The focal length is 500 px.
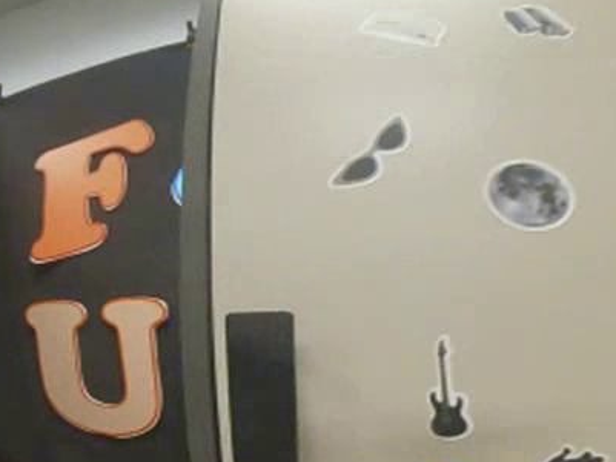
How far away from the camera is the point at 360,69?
0.947ft

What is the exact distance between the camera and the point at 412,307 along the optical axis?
247mm

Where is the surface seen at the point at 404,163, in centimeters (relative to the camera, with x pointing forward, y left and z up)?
(26.8, -5.2, 4.3)

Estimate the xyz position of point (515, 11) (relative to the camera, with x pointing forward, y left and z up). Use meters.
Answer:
(0.283, -0.134, 0.171)

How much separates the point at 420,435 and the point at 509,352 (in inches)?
2.61

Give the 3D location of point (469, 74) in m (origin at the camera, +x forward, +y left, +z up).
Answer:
(0.275, -0.094, 0.109)

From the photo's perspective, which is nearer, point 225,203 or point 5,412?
point 225,203

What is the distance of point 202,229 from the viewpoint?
0.279 metres

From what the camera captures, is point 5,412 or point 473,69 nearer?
point 473,69

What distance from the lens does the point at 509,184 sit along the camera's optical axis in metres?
0.254

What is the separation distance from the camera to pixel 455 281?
0.247 metres

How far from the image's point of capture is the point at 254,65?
30.3cm

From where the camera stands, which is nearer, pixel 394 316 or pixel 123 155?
pixel 394 316

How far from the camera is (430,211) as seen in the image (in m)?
0.258

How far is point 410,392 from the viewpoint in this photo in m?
0.236

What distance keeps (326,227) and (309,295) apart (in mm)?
42

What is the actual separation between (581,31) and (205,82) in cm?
24.6

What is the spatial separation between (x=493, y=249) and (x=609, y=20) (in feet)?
0.694

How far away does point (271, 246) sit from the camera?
0.271 metres

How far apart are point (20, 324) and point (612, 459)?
0.854 meters

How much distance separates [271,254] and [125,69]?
2.422ft
